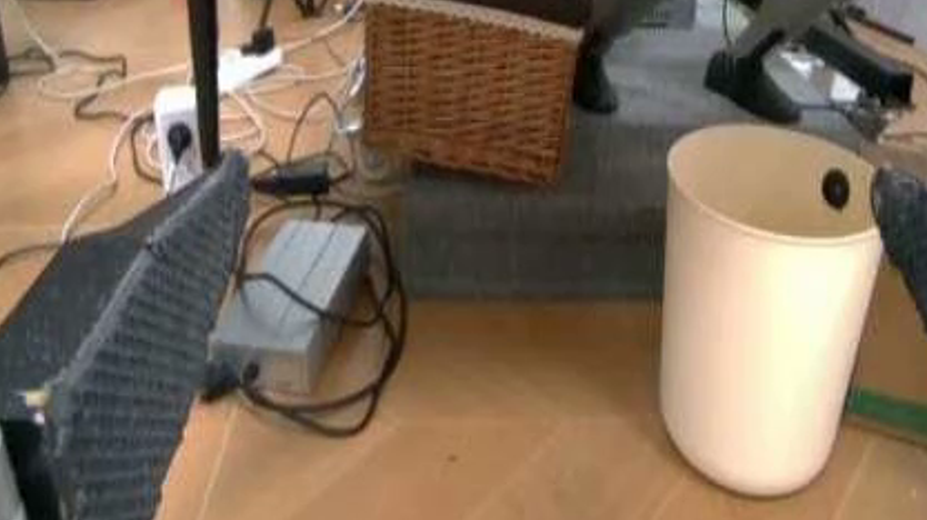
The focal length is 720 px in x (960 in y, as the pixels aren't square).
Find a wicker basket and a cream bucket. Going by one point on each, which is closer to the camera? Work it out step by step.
Wicker basket: pixel (470, 65), depth ≈ 101.2 cm
Cream bucket: pixel (761, 301), depth ≈ 67.9 cm
Compare the depths: 67.9 < 101.2
Answer: cream bucket
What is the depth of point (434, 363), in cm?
94.2
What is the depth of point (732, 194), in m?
0.859
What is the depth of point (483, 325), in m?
1.007
